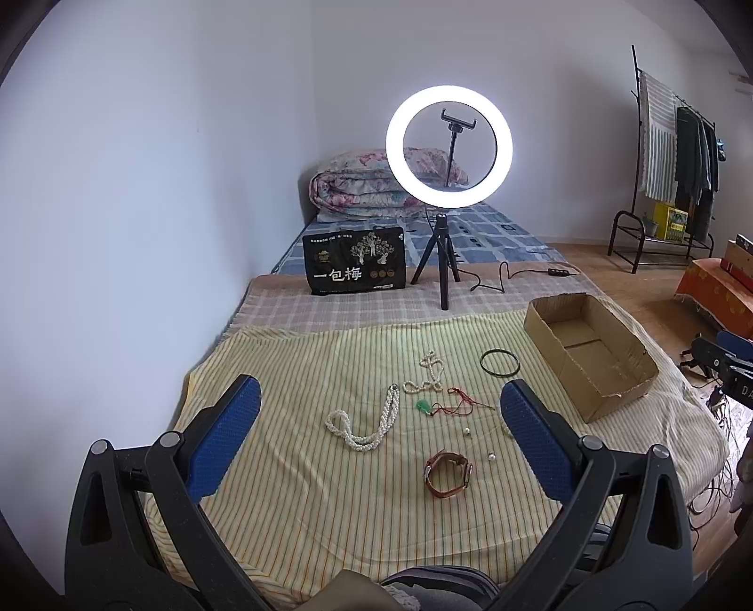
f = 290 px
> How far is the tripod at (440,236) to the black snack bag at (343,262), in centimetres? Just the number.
22.6
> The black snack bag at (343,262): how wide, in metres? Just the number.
0.141
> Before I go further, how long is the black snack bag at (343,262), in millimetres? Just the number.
233
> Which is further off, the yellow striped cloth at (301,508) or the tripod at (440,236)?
tripod
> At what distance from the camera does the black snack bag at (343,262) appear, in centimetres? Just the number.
66.1
